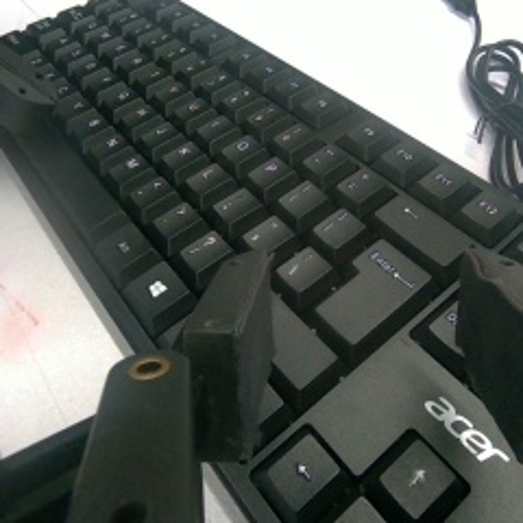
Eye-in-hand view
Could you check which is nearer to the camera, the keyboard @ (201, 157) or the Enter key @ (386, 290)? The Enter key.
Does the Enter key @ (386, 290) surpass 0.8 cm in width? Yes.
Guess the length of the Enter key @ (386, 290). 3.6 cm.
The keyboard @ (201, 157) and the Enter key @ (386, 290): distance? 9.3 cm.
